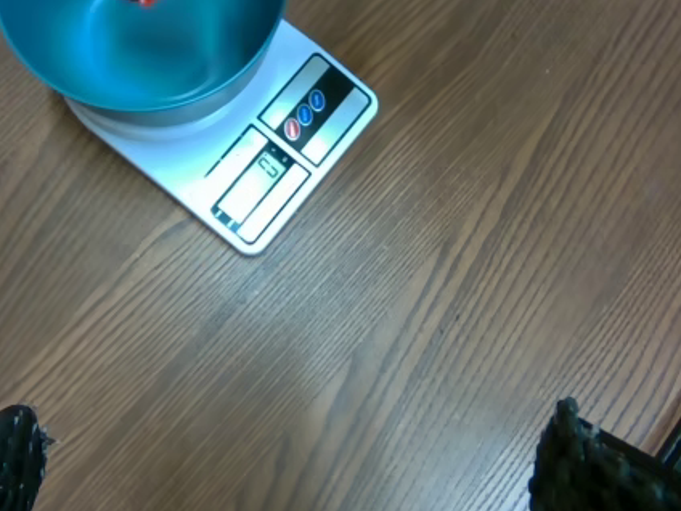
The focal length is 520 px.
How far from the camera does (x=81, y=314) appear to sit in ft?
1.131

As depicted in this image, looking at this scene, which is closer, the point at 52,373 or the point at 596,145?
the point at 52,373

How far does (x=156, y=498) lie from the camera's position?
33.1 cm

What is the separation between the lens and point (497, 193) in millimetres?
401

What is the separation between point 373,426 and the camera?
0.359 meters

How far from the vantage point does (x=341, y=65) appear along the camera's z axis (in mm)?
382

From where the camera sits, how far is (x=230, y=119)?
35.9 centimetres

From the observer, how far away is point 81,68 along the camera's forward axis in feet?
1.073

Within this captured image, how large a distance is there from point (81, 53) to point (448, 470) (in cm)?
37.2

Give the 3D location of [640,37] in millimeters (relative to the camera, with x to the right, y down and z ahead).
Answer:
(242, -177, 441)

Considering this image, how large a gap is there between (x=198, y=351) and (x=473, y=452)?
0.200 metres

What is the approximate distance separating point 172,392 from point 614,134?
15.09 inches

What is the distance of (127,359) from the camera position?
344 millimetres

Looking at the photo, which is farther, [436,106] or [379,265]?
[436,106]

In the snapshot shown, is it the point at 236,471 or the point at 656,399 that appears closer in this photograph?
the point at 236,471

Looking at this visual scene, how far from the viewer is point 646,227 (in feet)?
1.349

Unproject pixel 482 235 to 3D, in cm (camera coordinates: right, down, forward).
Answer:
(10.3, -1.5, 39.3)

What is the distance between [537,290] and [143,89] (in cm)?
31.1

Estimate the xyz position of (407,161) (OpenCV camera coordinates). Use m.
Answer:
(0.049, -0.070, 0.396)

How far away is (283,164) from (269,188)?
0.066ft

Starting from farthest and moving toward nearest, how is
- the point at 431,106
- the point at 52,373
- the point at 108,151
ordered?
the point at 431,106
the point at 108,151
the point at 52,373

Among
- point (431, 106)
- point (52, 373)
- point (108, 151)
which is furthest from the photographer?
point (431, 106)

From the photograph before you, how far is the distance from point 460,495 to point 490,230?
18.6cm
